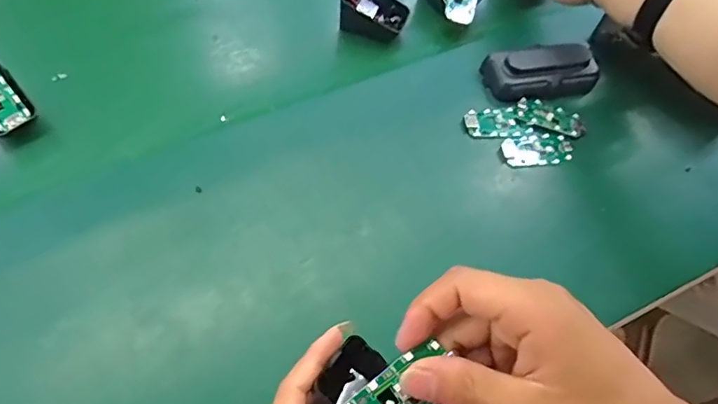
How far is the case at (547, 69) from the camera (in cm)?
48.3
